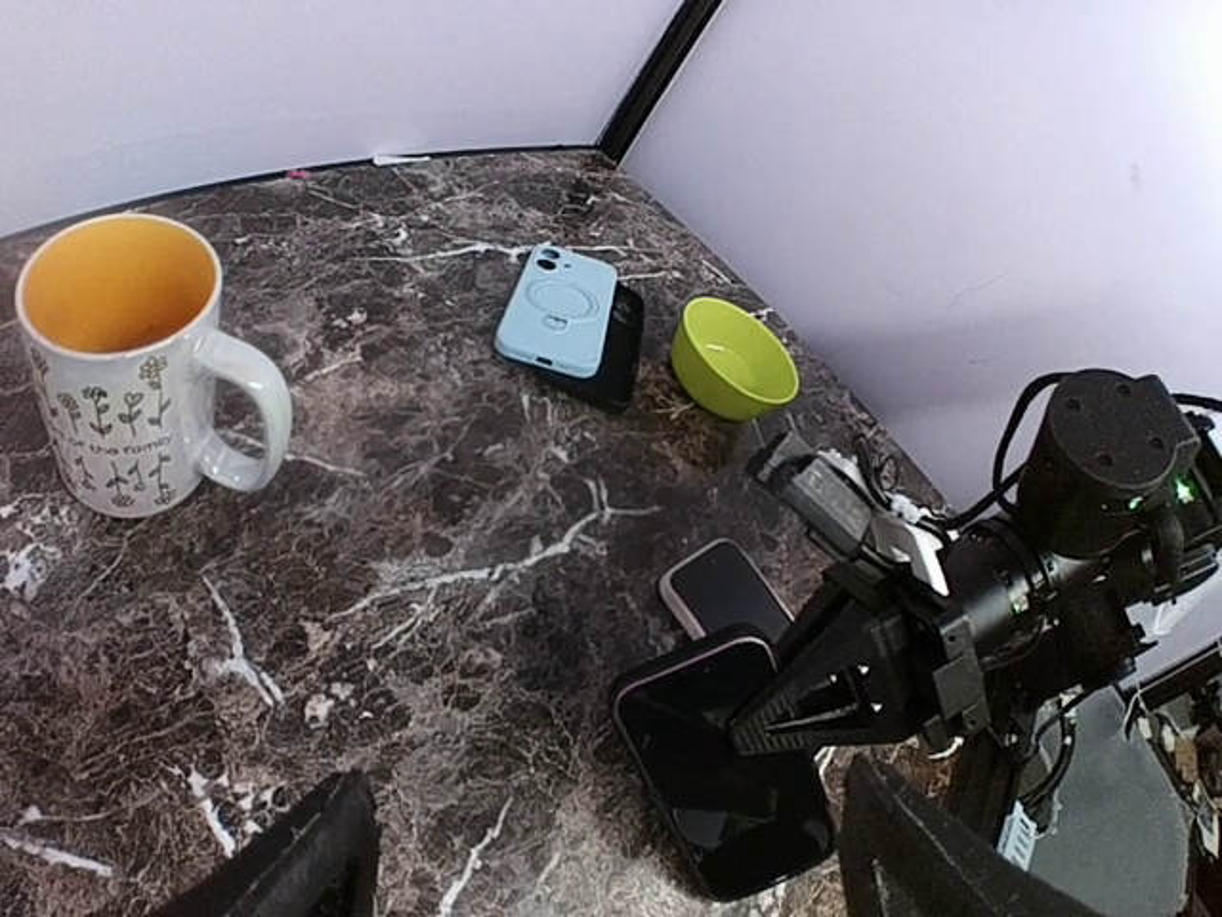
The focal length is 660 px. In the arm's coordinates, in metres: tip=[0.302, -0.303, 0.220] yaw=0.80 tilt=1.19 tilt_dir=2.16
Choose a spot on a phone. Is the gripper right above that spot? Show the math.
Phone: pixel (749, 820)
Where the gripper would land: (382, 874)
Offset right in the image ~ 0.162 m
Offset up in the image ~ 0.032 m
Image right, in the arm's axes = (cos(yaw), sin(yaw)) = (cos(0.80), sin(0.80)) = (0.697, 0.717)
Image up, in the arm's axes = (-sin(yaw), cos(yaw)) = (-0.717, 0.697)
Move = offset right * image right + offset up * image up = 0.162 * (0.697, 0.717) + 0.032 * (-0.717, 0.697) = (0.090, 0.138) m
New position = tip + move = (0.302, -0.303) + (0.090, 0.138) = (0.392, -0.165) m
Length of the move = sqrt(0.090**2 + 0.138**2) = 0.165 m
Lined up (within 0.02 m)? 0.165 >= 0.02, so no
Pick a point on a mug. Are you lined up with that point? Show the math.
Mug: pixel (159, 344)
Where the gripper would land: (382, 874)
Offset right in the image ~ -0.134 m
Offset up in the image ~ 0.141 m
Image right, in the arm's axes = (cos(yaw), sin(yaw)) = (cos(0.80), sin(0.80)) = (0.697, 0.717)
Image up, in the arm's axes = (-sin(yaw), cos(yaw)) = (-0.717, 0.697)
Move = offset right * image right + offset up * image up = -0.134 * (0.697, 0.717) + 0.141 * (-0.717, 0.697) = (-0.194, 0.002) m
New position = tip + move = (0.302, -0.303) + (-0.194, 0.002) = (0.108, -0.301) m
Length of the move = sqrt((-0.194)**2 + 0.002**2) = 0.194 m
Lined up (within 0.02 m)? 0.194 >= 0.02, so no
